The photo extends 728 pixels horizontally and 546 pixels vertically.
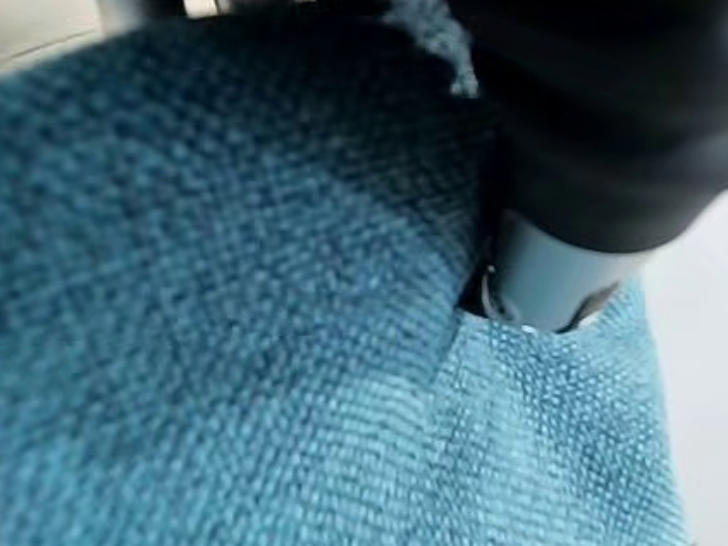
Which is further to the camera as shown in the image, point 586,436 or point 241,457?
point 586,436

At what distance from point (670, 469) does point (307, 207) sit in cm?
10.9

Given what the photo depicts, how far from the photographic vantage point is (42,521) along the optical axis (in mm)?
61

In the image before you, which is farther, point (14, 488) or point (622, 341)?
point (622, 341)

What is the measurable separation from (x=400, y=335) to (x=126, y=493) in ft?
0.152

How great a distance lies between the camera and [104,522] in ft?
0.209

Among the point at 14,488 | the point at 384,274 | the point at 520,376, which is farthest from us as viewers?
the point at 520,376

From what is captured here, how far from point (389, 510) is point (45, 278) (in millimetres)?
61

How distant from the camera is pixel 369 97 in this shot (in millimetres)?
87

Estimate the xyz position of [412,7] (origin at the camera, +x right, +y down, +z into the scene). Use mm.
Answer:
(8, -46, 96)

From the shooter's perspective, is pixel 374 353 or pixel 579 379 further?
pixel 579 379

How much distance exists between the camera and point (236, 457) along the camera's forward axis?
0.073 metres

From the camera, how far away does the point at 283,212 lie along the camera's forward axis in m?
0.079

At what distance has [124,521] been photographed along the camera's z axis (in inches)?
2.55

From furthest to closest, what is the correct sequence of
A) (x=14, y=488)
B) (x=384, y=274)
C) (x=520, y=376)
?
(x=520, y=376) → (x=384, y=274) → (x=14, y=488)

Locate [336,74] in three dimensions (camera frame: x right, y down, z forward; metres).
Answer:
(-0.004, -0.031, 0.085)

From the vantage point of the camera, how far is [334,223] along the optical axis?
0.270 feet

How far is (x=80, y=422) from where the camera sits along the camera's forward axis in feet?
0.212

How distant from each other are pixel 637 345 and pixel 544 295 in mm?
59

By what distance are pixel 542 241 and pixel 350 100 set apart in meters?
0.037

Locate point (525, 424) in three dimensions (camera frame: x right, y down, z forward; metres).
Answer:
(0.034, 0.032, 0.114)

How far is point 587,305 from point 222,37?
7.2 centimetres

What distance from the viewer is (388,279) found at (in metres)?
0.086
